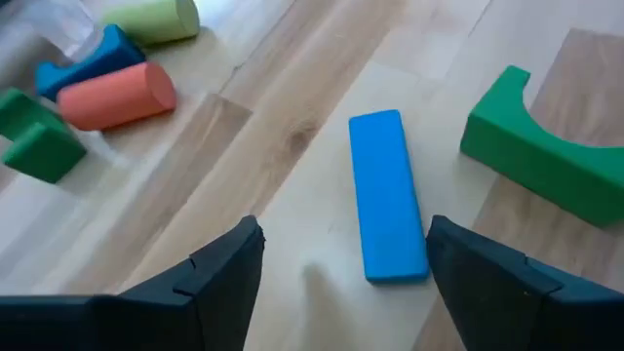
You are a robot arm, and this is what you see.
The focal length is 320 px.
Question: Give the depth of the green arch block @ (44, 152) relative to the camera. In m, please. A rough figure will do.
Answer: 0.19

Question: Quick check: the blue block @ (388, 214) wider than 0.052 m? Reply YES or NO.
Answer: NO

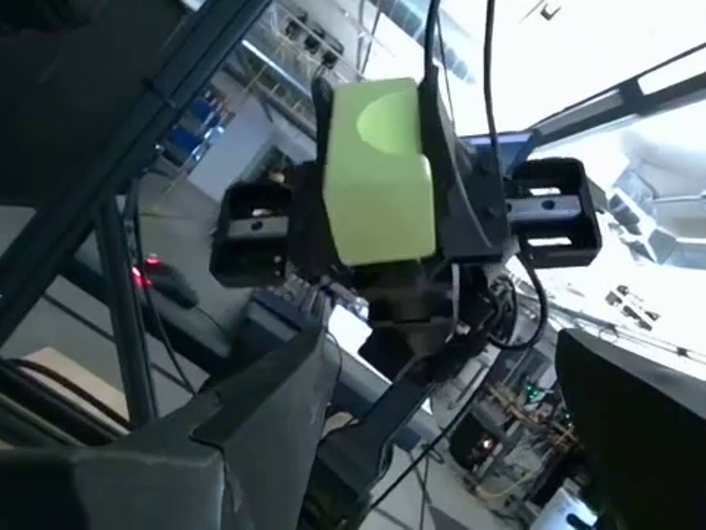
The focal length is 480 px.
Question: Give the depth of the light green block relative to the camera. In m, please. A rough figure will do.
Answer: 0.13

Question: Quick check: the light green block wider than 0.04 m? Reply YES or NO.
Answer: NO

